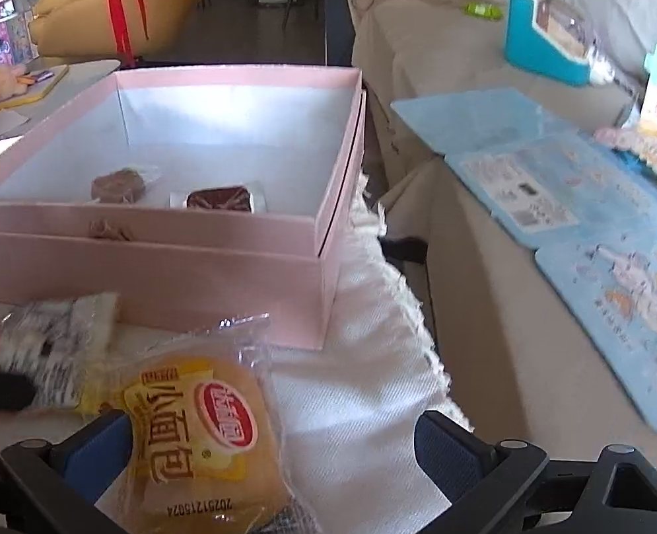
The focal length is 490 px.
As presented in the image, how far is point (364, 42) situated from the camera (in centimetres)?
145.3

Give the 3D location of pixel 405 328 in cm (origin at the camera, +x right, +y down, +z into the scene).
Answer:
(3.6, 2.8, 22.3)

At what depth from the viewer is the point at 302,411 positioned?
0.187 meters

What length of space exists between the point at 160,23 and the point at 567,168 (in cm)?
163.5

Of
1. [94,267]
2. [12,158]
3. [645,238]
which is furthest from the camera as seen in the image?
[645,238]

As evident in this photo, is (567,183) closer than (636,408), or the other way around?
(636,408)

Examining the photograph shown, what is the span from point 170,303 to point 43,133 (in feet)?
0.542

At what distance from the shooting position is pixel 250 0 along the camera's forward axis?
12.045 feet

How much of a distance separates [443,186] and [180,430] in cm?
49.3

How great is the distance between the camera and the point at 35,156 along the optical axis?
0.264 m

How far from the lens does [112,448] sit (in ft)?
0.341

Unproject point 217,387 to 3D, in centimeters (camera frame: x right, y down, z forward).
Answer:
(-3.7, 4.1, 16.0)

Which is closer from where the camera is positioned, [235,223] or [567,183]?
[235,223]

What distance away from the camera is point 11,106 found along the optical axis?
830mm

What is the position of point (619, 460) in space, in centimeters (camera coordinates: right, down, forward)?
(5.7, 3.5, 7.7)

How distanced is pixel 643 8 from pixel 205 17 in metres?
3.097

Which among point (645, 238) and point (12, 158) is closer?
point (12, 158)

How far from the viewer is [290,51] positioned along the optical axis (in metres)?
2.450

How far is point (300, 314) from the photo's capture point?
20.1 centimetres

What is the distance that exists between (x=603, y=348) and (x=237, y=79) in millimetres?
334

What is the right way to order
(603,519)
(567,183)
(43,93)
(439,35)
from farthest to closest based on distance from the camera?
(439,35) → (43,93) → (567,183) → (603,519)

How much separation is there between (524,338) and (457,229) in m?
0.183

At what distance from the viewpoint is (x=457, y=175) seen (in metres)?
0.541
